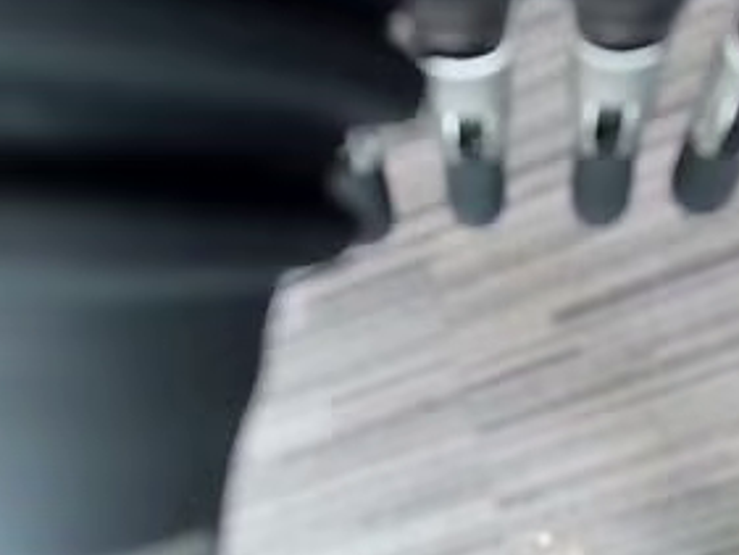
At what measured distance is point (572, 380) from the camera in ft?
1.880

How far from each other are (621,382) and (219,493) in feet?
1.610

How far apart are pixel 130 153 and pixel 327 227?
1.5 cm

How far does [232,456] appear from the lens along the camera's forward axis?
0.366ft

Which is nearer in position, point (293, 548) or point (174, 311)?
point (174, 311)

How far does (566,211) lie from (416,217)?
12.6 centimetres

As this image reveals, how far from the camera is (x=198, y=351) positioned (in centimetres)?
8.4

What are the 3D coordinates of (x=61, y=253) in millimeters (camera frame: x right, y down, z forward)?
(-25, -2, 70)

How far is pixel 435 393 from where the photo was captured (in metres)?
0.619

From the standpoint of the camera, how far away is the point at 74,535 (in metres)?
0.103

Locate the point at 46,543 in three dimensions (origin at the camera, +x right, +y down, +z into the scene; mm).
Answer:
(-41, 34, 103)

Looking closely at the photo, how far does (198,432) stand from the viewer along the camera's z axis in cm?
10.4

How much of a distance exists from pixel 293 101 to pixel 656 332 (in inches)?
21.48

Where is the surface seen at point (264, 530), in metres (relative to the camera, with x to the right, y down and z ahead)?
(-0.086, 0.207, 0.644)

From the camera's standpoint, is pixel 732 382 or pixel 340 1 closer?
pixel 340 1

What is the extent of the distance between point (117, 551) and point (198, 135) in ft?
0.219

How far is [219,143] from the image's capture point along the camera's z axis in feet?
0.206

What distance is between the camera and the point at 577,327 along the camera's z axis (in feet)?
1.915

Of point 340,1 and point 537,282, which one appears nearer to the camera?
point 340,1

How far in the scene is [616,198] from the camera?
0.162 metres
